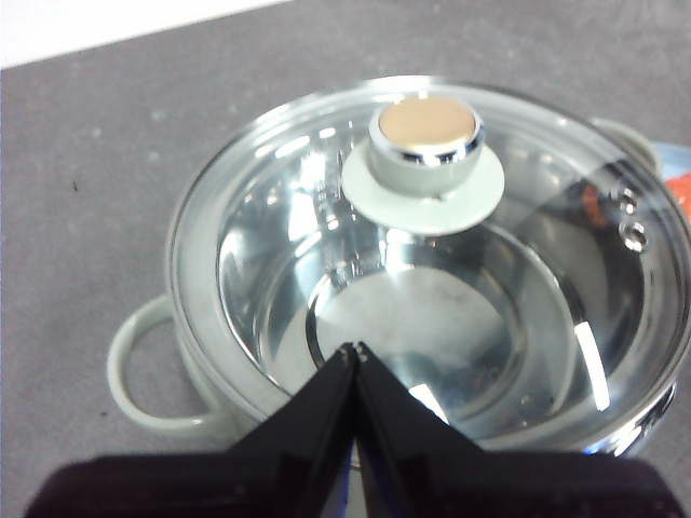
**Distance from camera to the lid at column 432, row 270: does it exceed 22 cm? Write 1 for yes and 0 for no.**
1

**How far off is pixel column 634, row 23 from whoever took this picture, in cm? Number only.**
61.6

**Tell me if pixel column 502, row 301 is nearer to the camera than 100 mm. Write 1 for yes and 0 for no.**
0

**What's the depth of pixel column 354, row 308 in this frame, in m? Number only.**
0.314

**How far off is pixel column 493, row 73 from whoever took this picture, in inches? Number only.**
22.0

